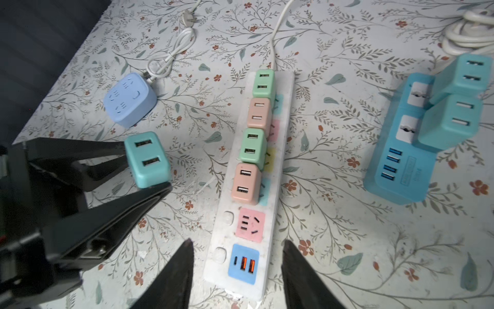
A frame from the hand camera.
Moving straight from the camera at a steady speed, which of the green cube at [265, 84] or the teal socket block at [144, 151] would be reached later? the green cube
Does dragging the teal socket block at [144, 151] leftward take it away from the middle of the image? yes
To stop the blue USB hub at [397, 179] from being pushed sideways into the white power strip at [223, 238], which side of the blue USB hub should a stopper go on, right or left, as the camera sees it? left
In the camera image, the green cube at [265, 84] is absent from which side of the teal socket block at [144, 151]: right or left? left
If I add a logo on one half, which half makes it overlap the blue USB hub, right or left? right
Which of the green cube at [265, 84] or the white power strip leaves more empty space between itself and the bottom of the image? the green cube
